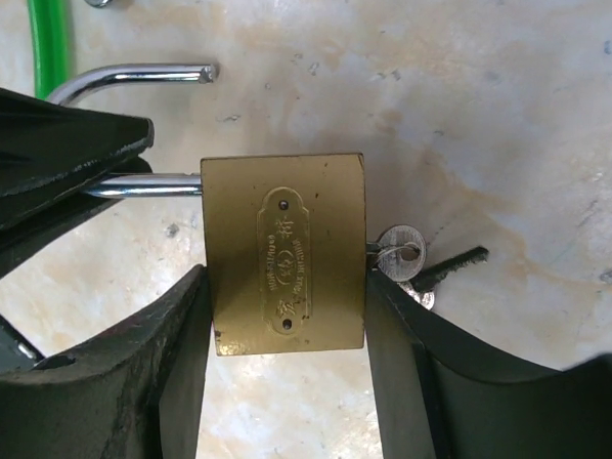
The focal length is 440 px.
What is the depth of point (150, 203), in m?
0.20
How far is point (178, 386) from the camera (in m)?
0.10
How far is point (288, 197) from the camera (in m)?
0.13
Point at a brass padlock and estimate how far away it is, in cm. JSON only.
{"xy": [280, 202], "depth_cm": 13.1}
